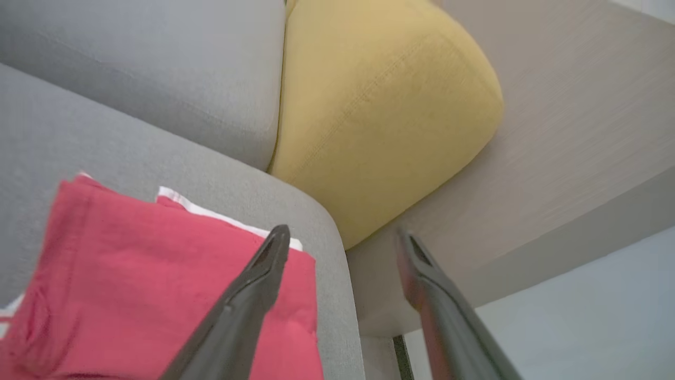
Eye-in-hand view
Tell me the depth offset from point x=136, y=187 to point x=244, y=183.
A. 12.1 cm B. 7.5 cm

A

How much more distant than point x=348, y=99 is point x=227, y=29?
A. 24.3 cm B. 51.3 cm

A

How far away does point x=438, y=324 sit from the point where this was shot?
A. 6.8 cm B. 4.1 cm

A

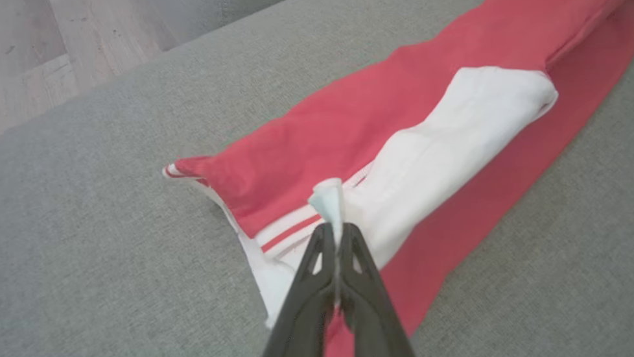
How much more distant than point x=102, y=350 is point x=305, y=44?
A. 7.0 cm B. 12.0 cm C. 35.5 cm D. 20.7 cm

B

How far away does point x=129, y=334 sit from the point where this was shot?
A. 32.2 cm B. 16.2 cm

B

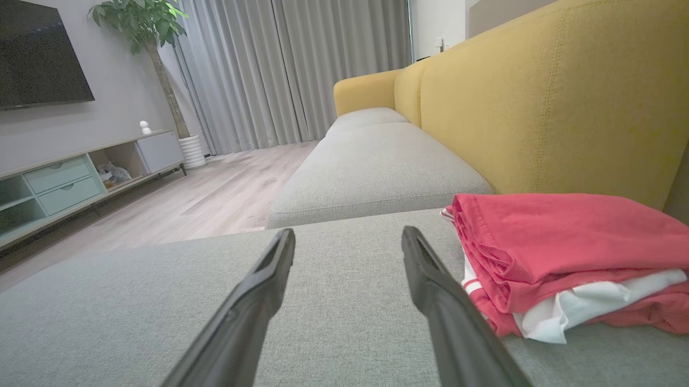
How much more distant than point x=464, y=344 is point x=309, y=195?
A. 39.6 cm B. 86.6 cm C. 26.8 cm D. 58.6 cm

D

How far away does point x=574, y=200 sit from the point where this was shot?
A. 49.2 cm B. 25.0 cm C. 97.0 cm

B

